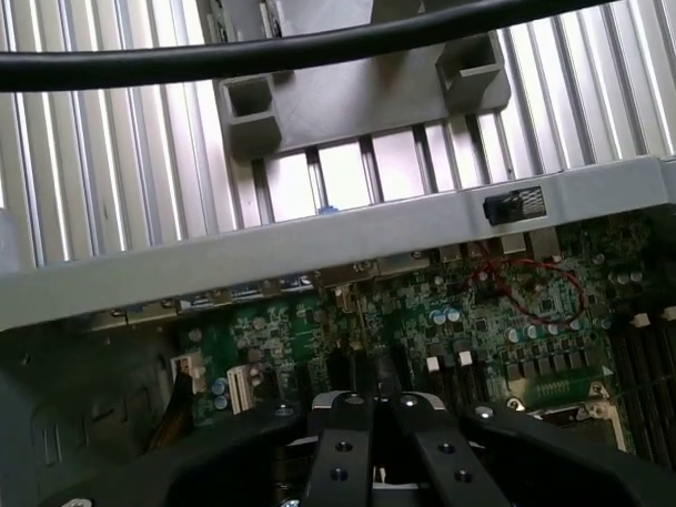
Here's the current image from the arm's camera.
I'm checking: the spot at pixel (60, 124) further than 50 cm from the camera?

no

I need to know: is the spot at pixel (477, 287) nearer the camera than the spot at pixel (122, 386) is?

no

Give the depth of the spot at pixel (669, 371) relative to the camera. (in centimeters)

28.0 cm

Is the spot at pixel (298, 443) in excess of 5.1 cm from the lens?

yes

Find the depth of the spot at pixel (635, 364). (in centimeters)

28.0 cm

Give the depth of the spot at pixel (589, 184) relative to the camera. (in centimeters)

13.8 cm

